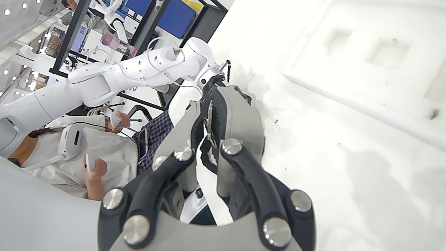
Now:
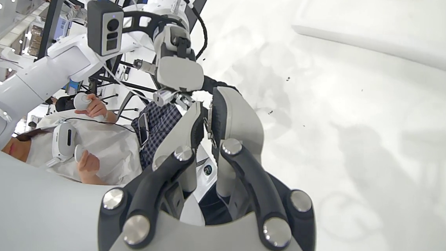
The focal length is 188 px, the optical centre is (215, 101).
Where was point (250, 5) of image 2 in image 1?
[252, 45]
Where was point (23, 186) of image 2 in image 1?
[25, 195]
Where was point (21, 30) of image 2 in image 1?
[41, 30]
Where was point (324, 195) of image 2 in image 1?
hidden
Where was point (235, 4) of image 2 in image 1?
[239, 41]
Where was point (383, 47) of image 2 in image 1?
[360, 108]
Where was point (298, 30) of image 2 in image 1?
[288, 78]
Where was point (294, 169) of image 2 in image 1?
hidden
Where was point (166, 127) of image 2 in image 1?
hidden
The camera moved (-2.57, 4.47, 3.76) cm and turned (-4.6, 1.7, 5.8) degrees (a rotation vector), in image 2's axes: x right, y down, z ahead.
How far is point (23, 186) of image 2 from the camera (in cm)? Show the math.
Same point in image 1: (25, 195)
Lens distortion: too large to triangulate
Depth by eye: about 29.2 cm
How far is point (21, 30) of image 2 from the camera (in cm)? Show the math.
Same point in image 1: (41, 30)
Lens distortion: too large to triangulate
Depth by eye: about 467.6 cm
